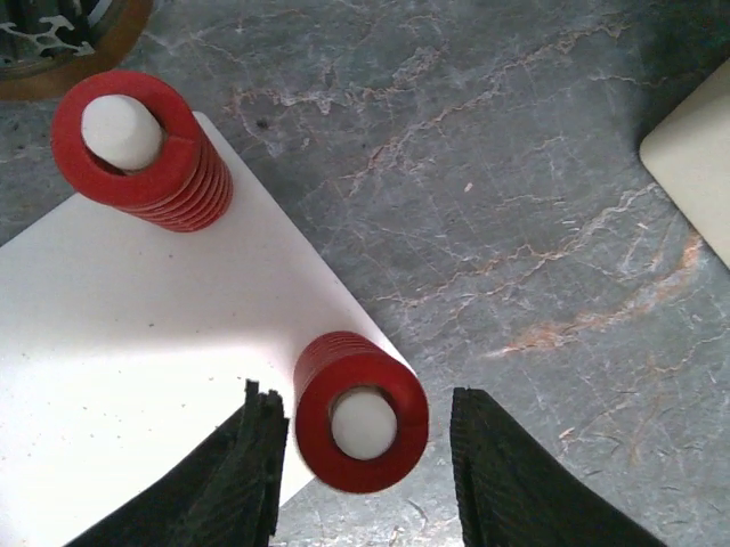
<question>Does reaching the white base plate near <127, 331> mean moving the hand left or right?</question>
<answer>left</answer>
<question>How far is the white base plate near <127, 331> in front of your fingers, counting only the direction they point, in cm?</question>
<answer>about 4.8 cm</answer>
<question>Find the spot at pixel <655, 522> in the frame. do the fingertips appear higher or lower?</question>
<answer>higher</answer>
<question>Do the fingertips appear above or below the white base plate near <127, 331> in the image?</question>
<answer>below</answer>
